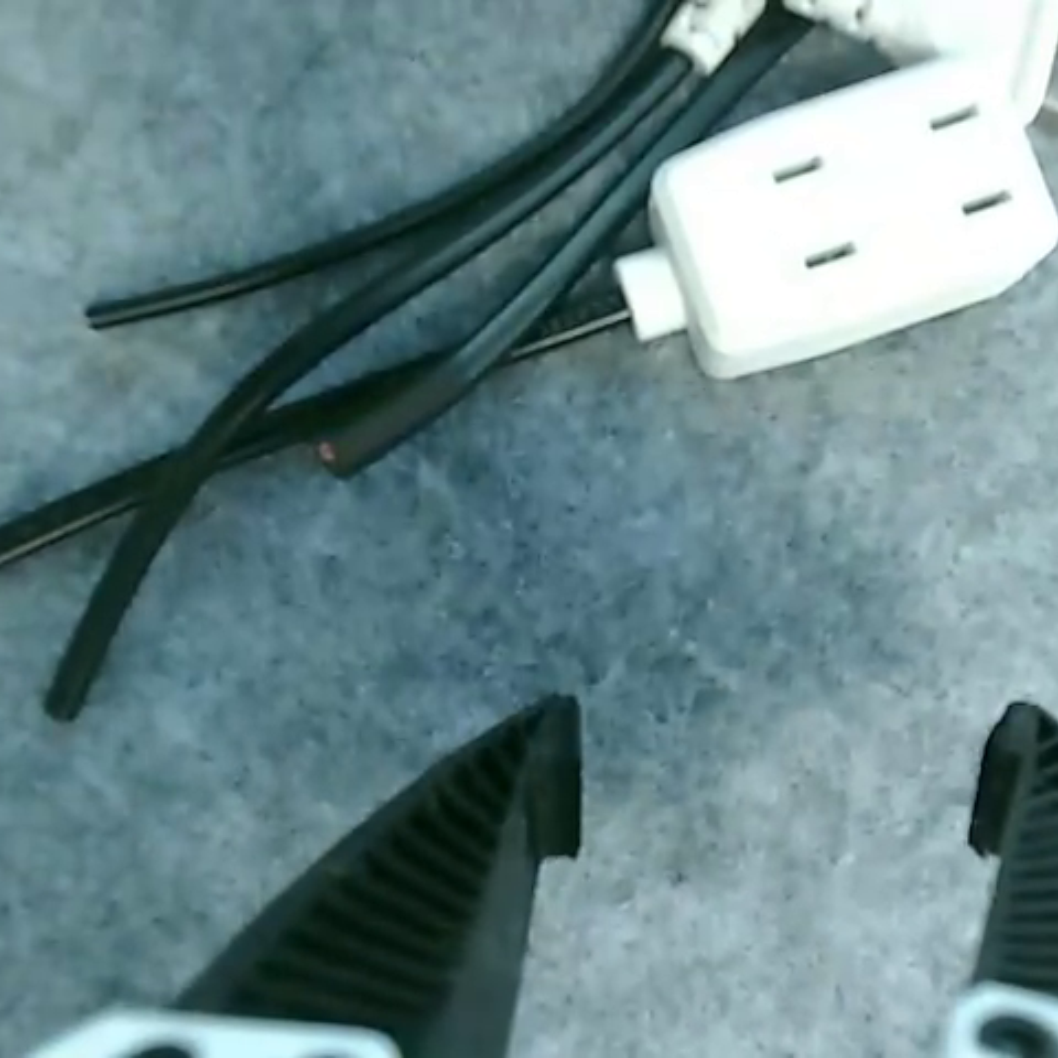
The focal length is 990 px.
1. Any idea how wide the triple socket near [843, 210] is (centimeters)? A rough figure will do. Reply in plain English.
The real-world width of the triple socket near [843, 210] is close to 3 centimeters.
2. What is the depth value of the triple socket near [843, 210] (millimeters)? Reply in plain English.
Along the camera's viewing axis, the triple socket near [843, 210] is 131 millimeters out.
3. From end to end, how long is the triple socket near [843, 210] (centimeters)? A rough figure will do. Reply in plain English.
Judging from the image, the triple socket near [843, 210] is about 6 centimeters long.
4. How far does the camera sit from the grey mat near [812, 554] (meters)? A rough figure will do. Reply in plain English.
The grey mat near [812, 554] lies at roughly 0.15 meters from the camera.
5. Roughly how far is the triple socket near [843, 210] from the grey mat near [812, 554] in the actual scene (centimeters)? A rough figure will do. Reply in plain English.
The grey mat near [812, 554] lies at a distance from the triple socket near [843, 210] of about 5 centimeters.
